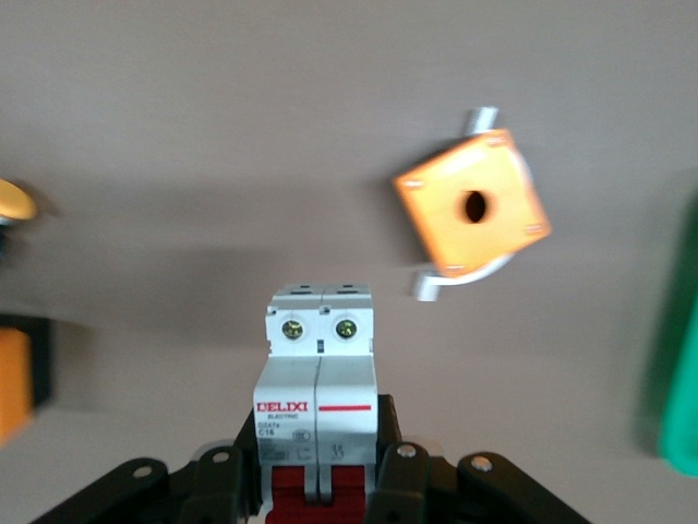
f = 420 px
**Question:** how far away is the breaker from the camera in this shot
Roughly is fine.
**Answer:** 13 centimetres

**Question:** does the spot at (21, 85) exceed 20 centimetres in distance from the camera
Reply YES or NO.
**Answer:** YES

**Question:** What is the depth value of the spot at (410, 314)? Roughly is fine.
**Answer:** 35 centimetres

